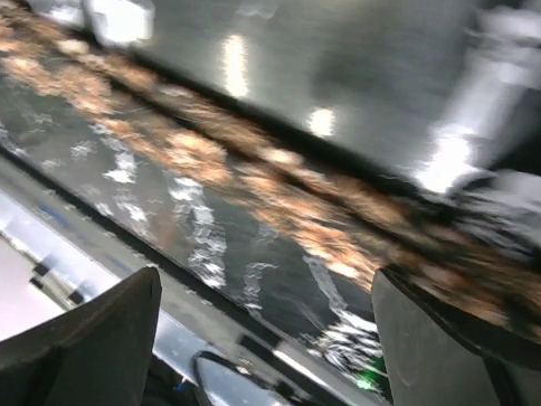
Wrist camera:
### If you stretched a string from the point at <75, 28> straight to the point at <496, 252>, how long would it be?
16.9 centimeters.

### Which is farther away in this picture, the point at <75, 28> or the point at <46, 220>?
The point at <46, 220>.

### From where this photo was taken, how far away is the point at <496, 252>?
12.1 centimeters.

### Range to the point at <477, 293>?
12.8 centimeters.

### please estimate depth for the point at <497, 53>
8.5 centimeters.

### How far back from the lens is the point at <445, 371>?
8.7 centimeters.

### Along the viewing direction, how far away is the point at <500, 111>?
9.2 centimeters.

